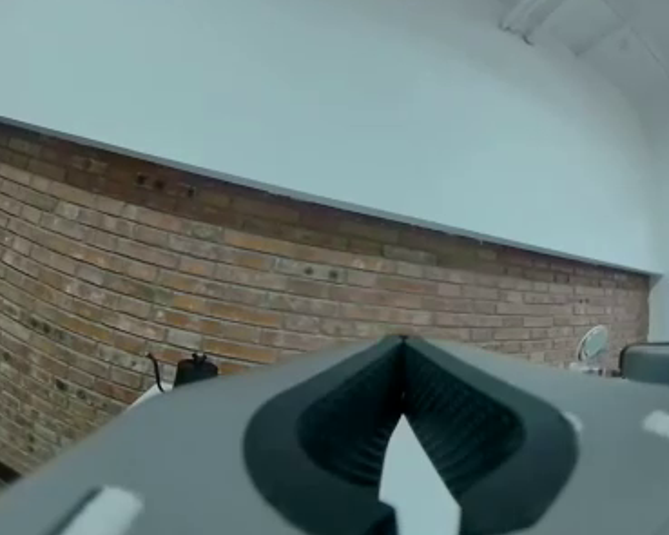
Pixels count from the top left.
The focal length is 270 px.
Which is closer: the kettle at (193, 370), the point at (628, 158)?
Answer: The kettle at (193, 370) is in front.
the depth at the point at (220, 2)? Roughly is fine.
Answer: Estimated at 74 cm.
Assess if the point at (499, 9) is at a larger distance from the camera than the point at (611, 116). Answer yes or no.
Answer: No.
Depth of the point at (300, 151) from the viewer? Roughly is fine.
Answer: I'd say 80 cm.
Depth to the point at (626, 211), please. Roughly is fine.
Answer: 112 cm or so.
Range to the point at (619, 278)? Roughly is fine.
Answer: Roughly 124 cm from the viewpoint.
